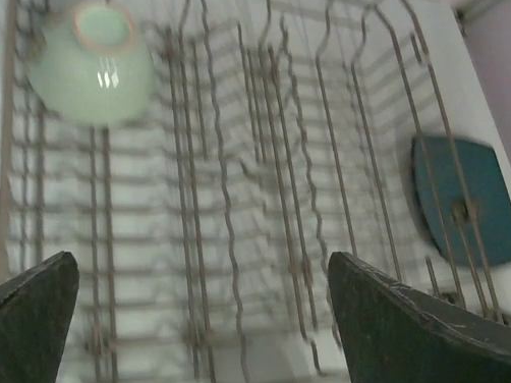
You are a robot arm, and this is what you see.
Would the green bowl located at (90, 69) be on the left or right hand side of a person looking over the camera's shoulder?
left
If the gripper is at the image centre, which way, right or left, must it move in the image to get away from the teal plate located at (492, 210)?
left
